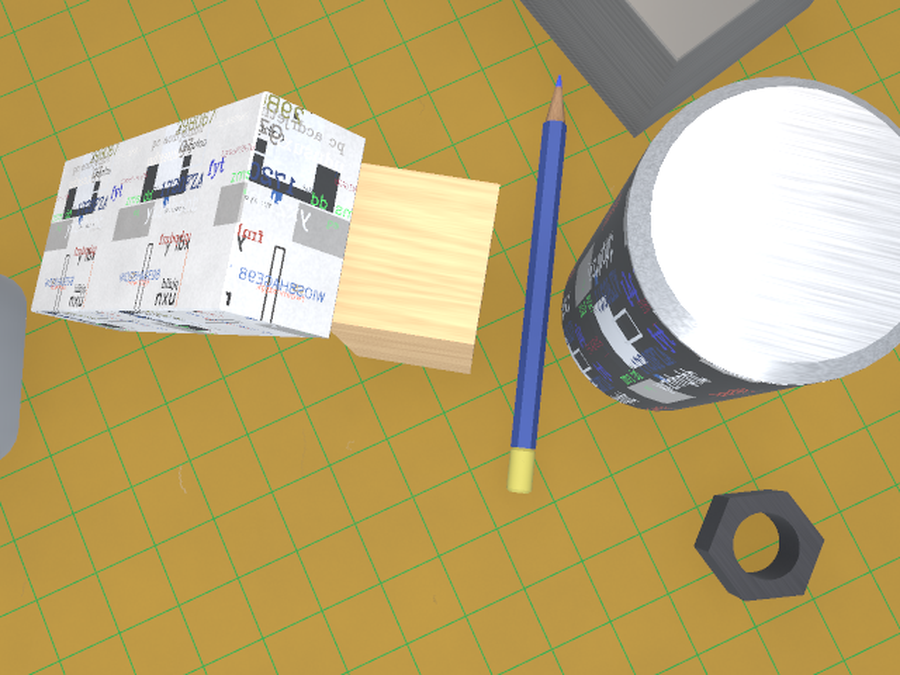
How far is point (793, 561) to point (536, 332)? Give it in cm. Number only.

10.9

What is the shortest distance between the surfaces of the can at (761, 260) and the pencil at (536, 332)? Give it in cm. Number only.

0.4

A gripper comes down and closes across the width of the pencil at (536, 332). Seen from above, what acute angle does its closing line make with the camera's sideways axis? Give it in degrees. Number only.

11

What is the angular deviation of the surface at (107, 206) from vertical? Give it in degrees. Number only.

46

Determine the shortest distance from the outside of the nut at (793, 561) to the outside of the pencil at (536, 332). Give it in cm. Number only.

5.7

